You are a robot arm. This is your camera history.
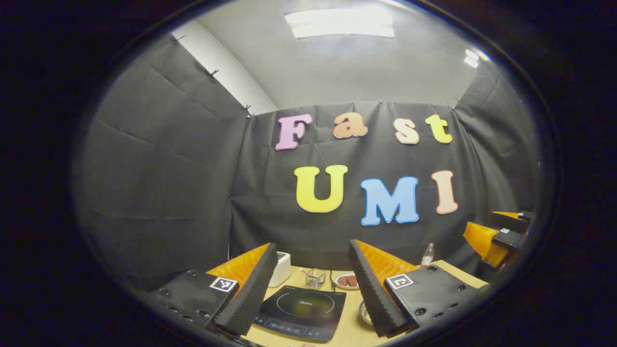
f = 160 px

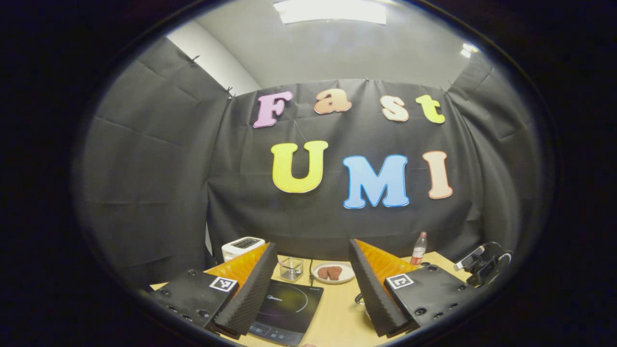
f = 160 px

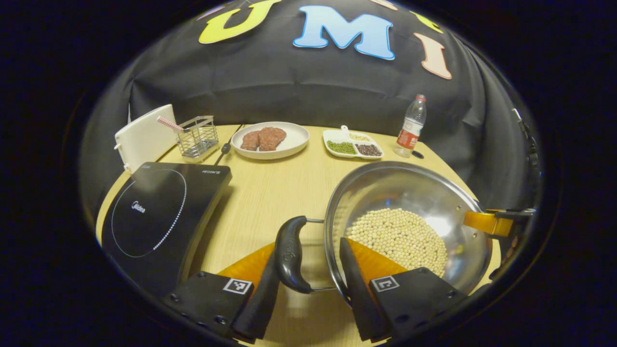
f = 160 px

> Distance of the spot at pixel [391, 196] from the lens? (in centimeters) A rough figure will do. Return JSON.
{"value_cm": 25}
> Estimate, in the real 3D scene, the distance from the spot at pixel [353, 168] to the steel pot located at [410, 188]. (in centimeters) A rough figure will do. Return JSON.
{"value_cm": 15}
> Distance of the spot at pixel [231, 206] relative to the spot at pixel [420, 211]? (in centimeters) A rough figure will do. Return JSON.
{"value_cm": 35}
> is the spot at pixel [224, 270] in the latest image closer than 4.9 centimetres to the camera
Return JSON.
{"value": false}
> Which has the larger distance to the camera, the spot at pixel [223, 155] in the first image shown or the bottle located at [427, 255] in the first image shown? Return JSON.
{"value": "spot at pixel [223, 155] in the first image shown"}
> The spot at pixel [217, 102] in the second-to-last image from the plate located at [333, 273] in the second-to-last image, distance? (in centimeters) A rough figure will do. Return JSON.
{"value_cm": 171}
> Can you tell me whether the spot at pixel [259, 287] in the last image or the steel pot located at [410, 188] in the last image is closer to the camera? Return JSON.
{"value": "spot at pixel [259, 287] in the last image"}
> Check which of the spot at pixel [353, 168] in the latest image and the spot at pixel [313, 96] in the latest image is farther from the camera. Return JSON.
{"value": "spot at pixel [313, 96] in the latest image"}
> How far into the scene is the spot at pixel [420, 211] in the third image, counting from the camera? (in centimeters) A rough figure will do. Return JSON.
{"value_cm": 23}
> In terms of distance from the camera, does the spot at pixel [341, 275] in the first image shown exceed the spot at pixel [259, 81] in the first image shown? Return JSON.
{"value": false}
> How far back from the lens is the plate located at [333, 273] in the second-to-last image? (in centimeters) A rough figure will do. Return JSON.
{"value_cm": 62}
